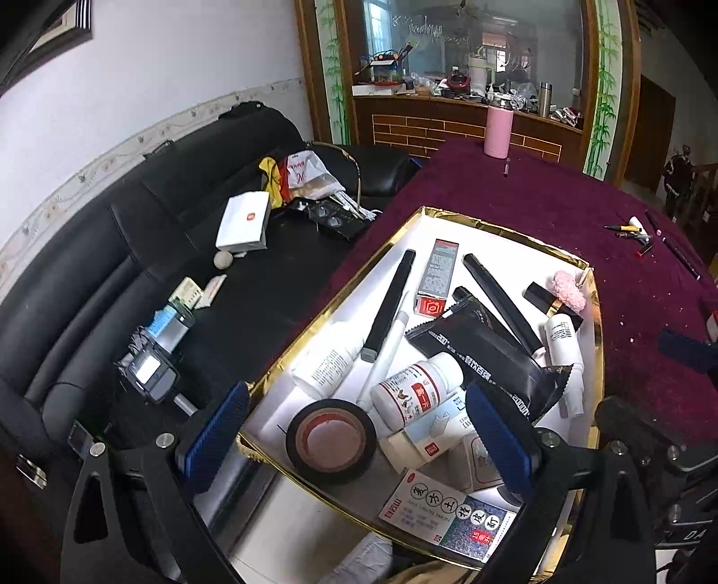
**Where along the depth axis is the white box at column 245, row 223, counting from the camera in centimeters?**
88.5

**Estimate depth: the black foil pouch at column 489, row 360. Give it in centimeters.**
17.6

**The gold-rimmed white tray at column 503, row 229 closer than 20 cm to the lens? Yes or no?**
No.

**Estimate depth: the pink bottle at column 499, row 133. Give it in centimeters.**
53.2

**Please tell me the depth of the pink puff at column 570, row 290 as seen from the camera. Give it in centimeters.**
22.3

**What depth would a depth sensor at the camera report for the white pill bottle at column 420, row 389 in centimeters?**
17.0

